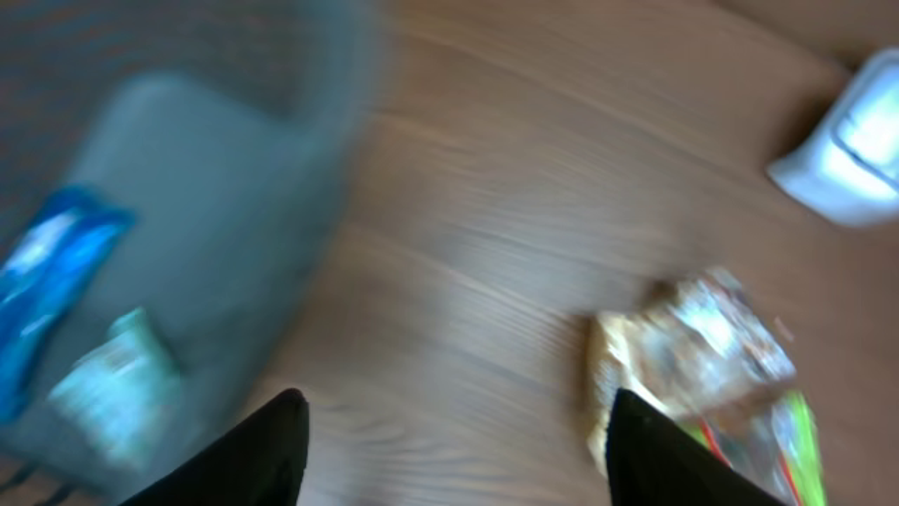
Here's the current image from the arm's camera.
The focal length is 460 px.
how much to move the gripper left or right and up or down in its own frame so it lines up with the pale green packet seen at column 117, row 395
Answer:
left by 29.9 cm, then down by 21.8 cm
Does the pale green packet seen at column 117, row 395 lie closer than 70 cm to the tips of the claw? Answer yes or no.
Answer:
yes
